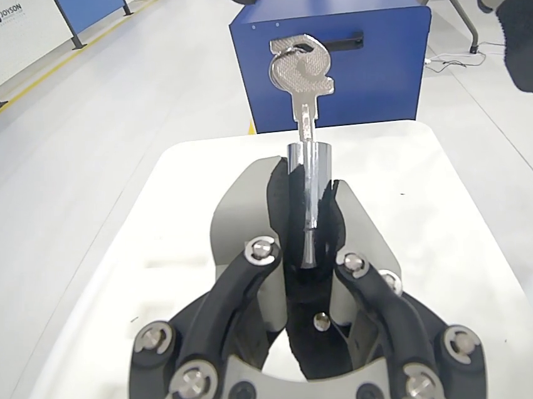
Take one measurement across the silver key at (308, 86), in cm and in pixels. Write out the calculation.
Actual size ≈ 2.3 cm
Opposite edges: (283, 90), (333, 84)
Apparent size = √((333 - 283)² + (90 - 84)²) = 50 px
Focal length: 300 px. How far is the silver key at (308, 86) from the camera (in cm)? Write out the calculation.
Depth = focal length × actual size / apparent size = 300 × 2.3 / 50 = 13.8 cm
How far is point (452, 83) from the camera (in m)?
2.007
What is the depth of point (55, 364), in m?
0.326
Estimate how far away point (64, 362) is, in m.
0.328
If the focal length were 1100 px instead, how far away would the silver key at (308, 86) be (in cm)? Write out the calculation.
Depth = focal length × actual size / apparent size = 1100 × 2.3 / 50 = 50.6 cm
